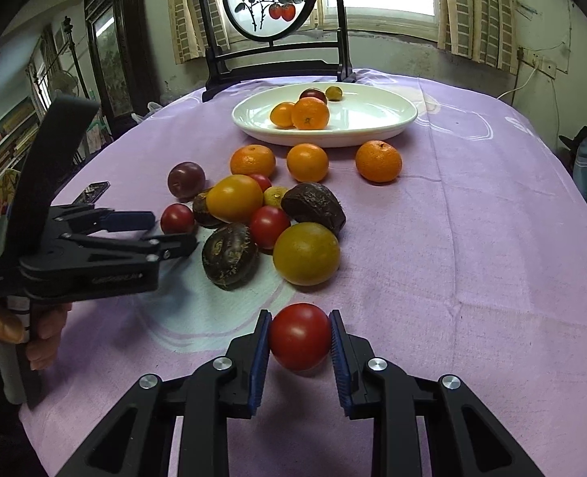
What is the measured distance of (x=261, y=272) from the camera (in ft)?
0.55

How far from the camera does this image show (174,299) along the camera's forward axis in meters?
0.16

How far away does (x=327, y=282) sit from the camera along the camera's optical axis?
154mm

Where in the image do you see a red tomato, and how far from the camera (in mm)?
(300, 337), 98 mm

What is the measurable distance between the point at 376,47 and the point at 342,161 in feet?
3.24

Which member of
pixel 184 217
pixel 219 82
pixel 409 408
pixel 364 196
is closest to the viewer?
pixel 409 408

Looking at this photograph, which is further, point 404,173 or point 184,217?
point 404,173

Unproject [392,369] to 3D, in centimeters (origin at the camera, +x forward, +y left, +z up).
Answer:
(6.8, -3.2, -4.2)

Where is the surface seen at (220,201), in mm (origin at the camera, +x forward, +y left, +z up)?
(169, 51, 27)

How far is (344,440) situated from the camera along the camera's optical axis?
8.9cm

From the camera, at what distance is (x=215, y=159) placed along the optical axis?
28.6 centimetres

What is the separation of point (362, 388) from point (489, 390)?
97 millimetres

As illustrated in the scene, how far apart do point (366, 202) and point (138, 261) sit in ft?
0.57

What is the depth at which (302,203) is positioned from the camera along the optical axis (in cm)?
15.9

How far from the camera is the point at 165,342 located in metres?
0.14

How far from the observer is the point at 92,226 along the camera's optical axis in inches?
6.21

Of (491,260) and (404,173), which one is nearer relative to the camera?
(491,260)

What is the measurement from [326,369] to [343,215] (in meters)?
0.10
